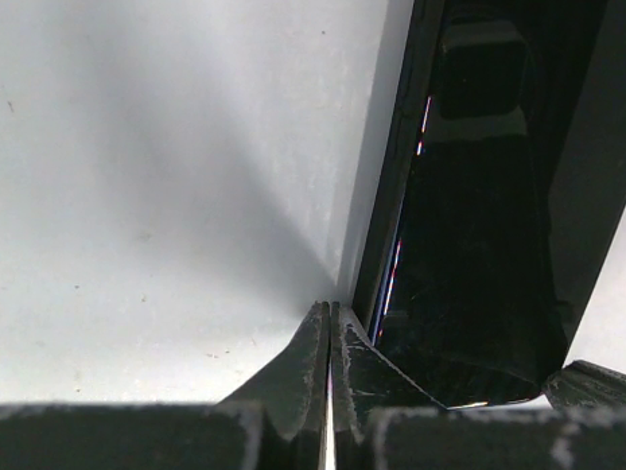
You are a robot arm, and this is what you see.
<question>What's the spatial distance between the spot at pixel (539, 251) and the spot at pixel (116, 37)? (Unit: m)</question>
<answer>0.121</answer>
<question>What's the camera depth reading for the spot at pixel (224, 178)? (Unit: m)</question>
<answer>0.125</answer>
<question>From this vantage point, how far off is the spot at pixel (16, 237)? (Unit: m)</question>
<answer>0.117</answer>
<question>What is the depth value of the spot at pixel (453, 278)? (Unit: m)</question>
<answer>0.143</answer>
